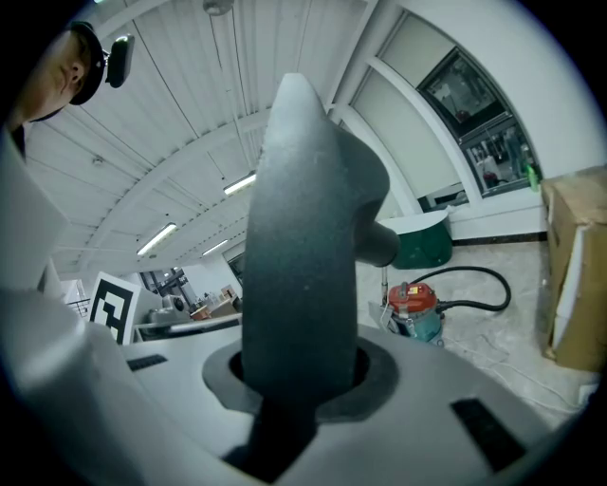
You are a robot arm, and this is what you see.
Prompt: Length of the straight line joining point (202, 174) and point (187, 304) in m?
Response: 7.49 meters.

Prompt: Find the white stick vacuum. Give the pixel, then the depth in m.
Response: No white stick vacuum visible.

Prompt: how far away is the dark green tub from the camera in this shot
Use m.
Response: 1.31 meters.

